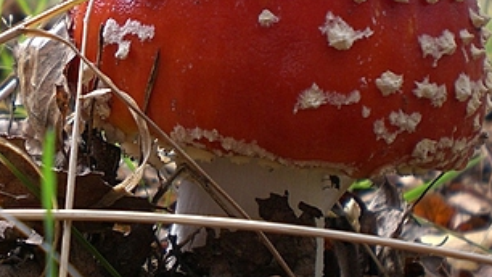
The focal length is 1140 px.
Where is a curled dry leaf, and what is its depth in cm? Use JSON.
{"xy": [44, 82], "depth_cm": 25.0}
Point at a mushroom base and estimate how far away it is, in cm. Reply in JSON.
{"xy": [253, 190], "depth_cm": 24.5}
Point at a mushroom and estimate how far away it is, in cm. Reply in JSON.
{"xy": [290, 15], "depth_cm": 21.8}
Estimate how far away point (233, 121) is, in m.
0.217
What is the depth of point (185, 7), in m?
0.221
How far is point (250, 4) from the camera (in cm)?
21.9
